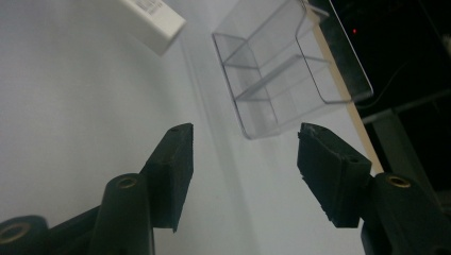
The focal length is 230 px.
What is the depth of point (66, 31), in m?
0.167
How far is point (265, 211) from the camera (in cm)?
20.9
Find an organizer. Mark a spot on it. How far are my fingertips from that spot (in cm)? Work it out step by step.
Where the fingertips would meet: pixel (243, 140), depth ≈ 11.2 cm
Organizer: pixel (278, 66), depth ≈ 19.0 cm
Ahead = object depth − fingertip depth = 19.0 − 11.2 = 7.8 cm
Right of the fingertips ≈ 3.5 cm
Down from the fingertips ≈ -5.7 cm
Total distance = √(ahead² + right² + down²) = √(7.8² + 3.5² + (-5.7)²) = 10.3 cm
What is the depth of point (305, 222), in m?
0.234
